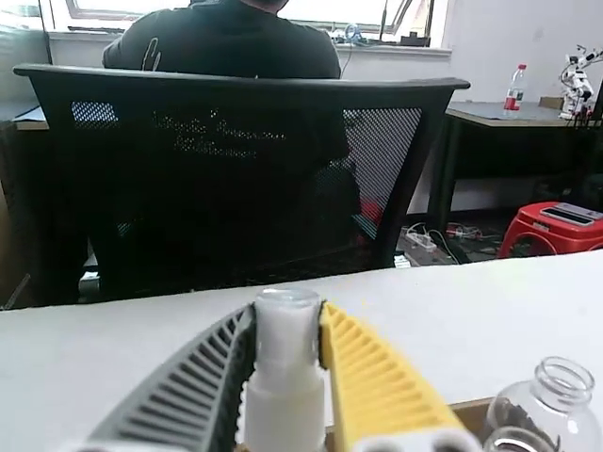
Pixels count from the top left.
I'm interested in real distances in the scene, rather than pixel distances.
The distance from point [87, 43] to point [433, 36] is 160 cm.
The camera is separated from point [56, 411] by 30 cm.
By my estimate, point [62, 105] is 47 cm from the camera.
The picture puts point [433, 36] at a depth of 215 cm.
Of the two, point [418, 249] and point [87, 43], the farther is point [418, 249].
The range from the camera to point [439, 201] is 230 cm.
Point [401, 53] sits 212 cm from the camera.
